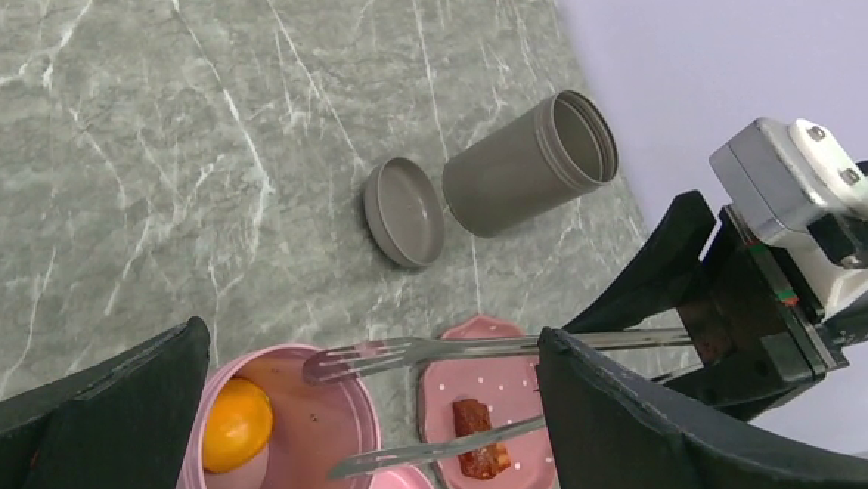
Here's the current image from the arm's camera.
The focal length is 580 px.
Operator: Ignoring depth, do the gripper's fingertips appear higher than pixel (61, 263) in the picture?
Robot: No
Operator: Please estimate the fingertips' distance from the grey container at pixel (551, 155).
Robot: Approximately 43.9 centimeters
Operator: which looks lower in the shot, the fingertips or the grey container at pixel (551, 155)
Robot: The fingertips
